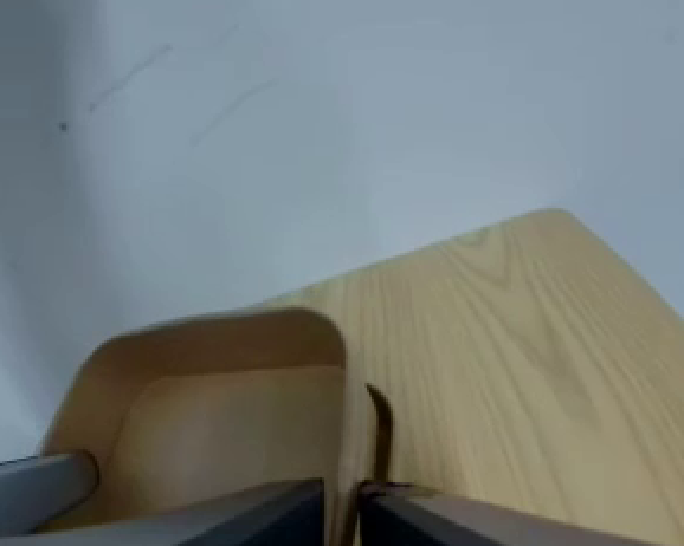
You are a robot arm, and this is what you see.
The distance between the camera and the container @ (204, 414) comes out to 16 cm.
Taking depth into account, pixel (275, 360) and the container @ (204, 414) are 4 cm apart.
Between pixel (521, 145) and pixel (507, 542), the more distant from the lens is pixel (521, 145).
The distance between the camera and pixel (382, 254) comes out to 33 cm.
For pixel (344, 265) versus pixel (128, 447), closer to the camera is pixel (128, 447).
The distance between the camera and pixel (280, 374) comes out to 16 cm.
